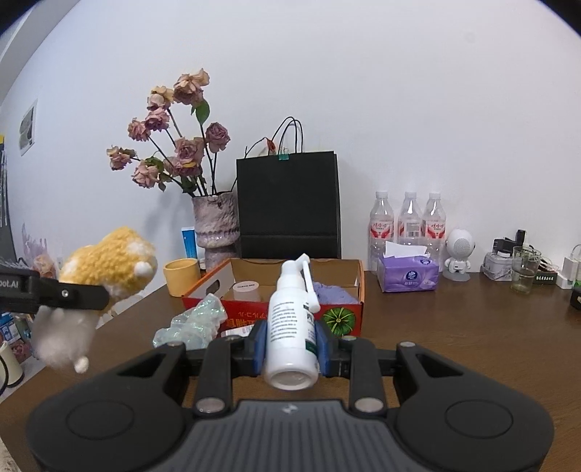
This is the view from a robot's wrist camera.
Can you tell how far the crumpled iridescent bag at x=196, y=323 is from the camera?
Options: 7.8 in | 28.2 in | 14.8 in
14.8 in

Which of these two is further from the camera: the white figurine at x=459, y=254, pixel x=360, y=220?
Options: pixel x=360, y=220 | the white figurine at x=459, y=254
pixel x=360, y=220

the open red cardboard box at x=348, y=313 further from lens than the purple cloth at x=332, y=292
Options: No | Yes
No

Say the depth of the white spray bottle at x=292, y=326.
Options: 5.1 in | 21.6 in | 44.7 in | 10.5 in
5.1 in

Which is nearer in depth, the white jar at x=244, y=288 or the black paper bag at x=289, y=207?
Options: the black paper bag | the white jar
the white jar

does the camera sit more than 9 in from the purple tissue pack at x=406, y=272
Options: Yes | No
Yes

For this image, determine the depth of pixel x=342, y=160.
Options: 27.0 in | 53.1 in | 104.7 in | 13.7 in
27.0 in

